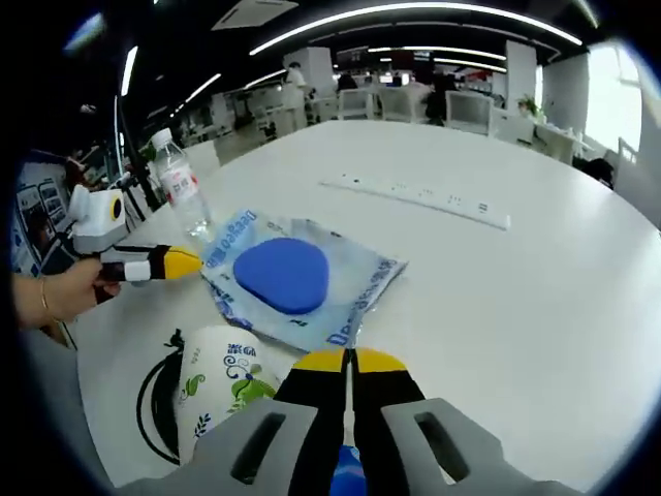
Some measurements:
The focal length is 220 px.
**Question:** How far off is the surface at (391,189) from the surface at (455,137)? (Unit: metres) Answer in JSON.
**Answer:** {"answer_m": 0.426}

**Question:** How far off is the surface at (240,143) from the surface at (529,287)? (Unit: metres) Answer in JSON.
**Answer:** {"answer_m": 5.323}

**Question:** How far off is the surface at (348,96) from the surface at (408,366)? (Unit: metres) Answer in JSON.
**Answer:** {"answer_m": 2.972}

